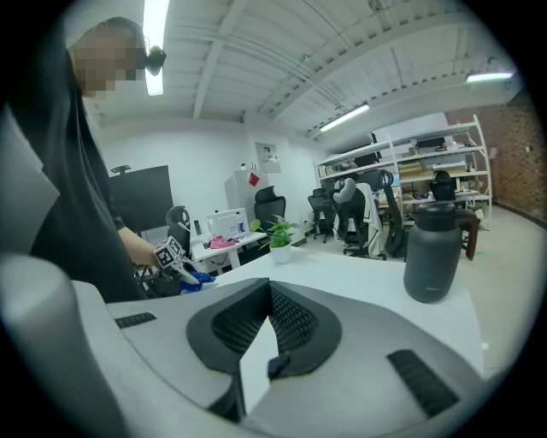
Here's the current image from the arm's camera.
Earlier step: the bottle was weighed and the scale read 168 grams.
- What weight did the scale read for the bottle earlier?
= The scale read 168 grams.
- Could you work out the distance between the spot located at (x=206, y=277) and the point at (x=282, y=146)? Answer in meters. Just the number.
= 2.72
- What's the camera's distance to the point at (x=173, y=269)? Answer in meters. Just the number.
= 0.35
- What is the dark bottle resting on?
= The dark bottle is resting on a white table.
- How far from the camera would you say the spot located at (x=206, y=277) is? Answer in meters. Just the number.
= 0.43
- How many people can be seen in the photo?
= One person can be seen.
- Work out how far the point at (x=296, y=116) is from the point at (x=246, y=159). Answer in meters. Just the number.
= 1.65
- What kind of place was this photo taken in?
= It was taken in an indoor workspace that looks like an office or lab.
